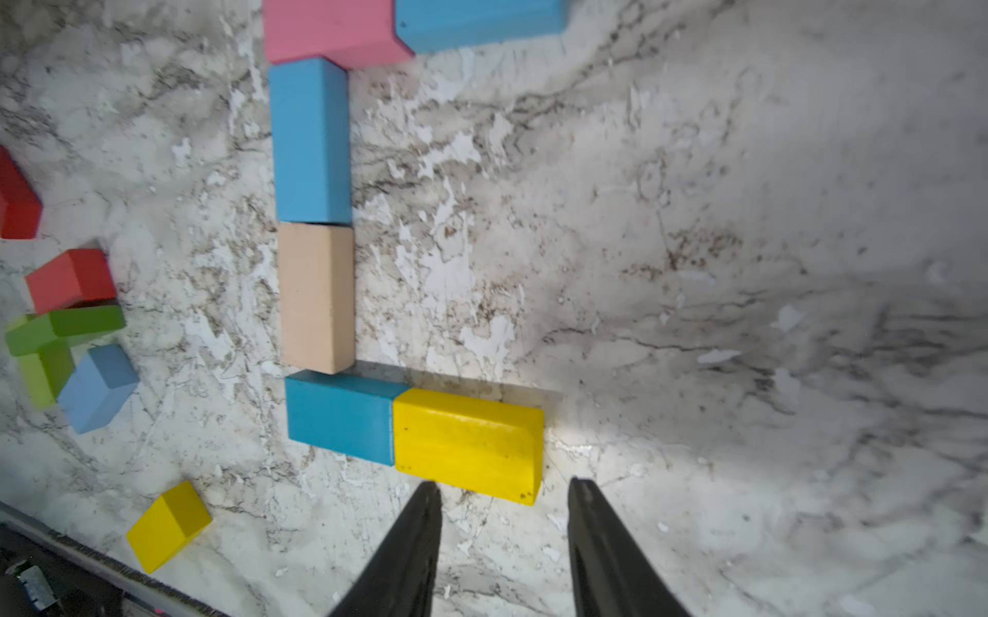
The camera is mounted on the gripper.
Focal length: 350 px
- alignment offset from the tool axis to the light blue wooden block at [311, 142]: 7.5 centimetres left and 8.1 centimetres up.
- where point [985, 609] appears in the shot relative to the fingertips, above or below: Below.
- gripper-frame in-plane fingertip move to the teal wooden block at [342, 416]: 6.8 centimetres left and 2.0 centimetres down.
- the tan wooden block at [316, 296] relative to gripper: 7.8 centimetres left, 2.6 centimetres up and 7.0 centimetres forward.
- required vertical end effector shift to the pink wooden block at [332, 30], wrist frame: 11.6 centimetres up.
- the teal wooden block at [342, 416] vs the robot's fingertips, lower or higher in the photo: Higher.
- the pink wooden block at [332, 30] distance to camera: 12.7 centimetres.
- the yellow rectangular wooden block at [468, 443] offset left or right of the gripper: 1.1 centimetres left.
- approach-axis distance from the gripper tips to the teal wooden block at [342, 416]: 5.2 centimetres.
